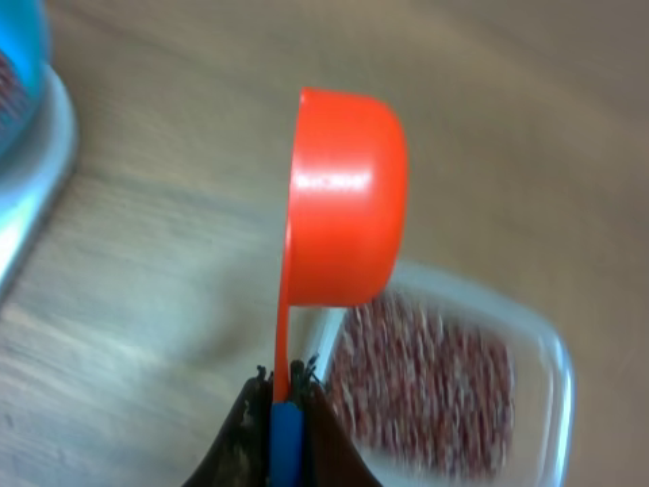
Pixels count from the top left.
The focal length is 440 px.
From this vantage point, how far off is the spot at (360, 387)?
About 259 mm from the camera.
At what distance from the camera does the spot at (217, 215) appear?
It's roughly 304 mm from the lens.
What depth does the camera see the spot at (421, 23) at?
That's 395 mm.
